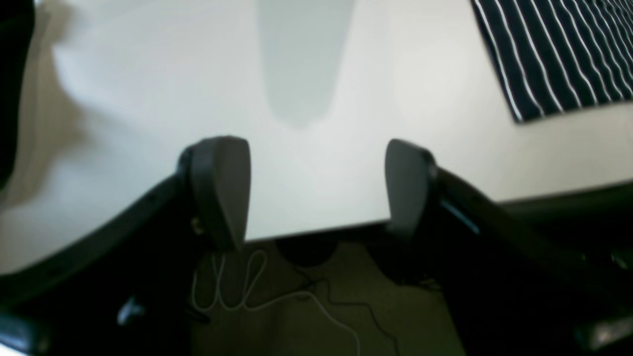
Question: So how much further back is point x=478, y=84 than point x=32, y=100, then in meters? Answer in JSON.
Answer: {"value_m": 0.071}

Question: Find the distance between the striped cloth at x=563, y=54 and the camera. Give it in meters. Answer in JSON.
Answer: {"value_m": 0.314}

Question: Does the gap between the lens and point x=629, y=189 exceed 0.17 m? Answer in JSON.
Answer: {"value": true}

